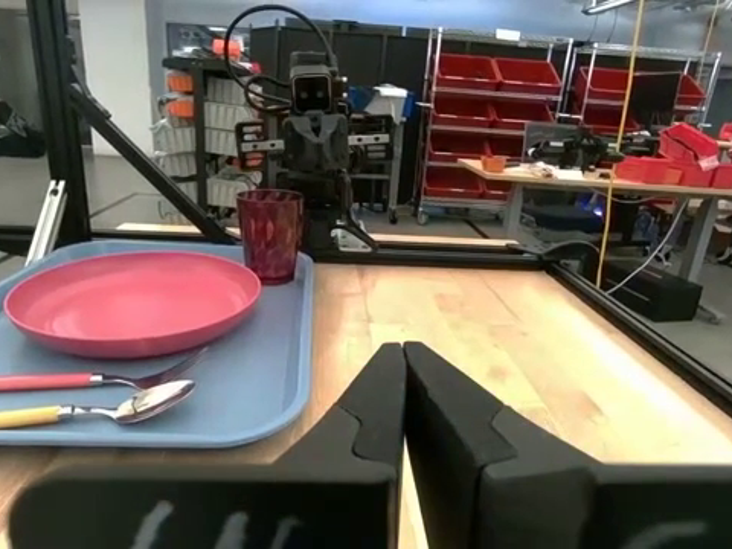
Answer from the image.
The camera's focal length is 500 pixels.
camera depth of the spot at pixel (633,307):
2.97 m
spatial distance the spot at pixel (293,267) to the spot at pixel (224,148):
2.22 m
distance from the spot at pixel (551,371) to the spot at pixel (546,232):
3.15 m
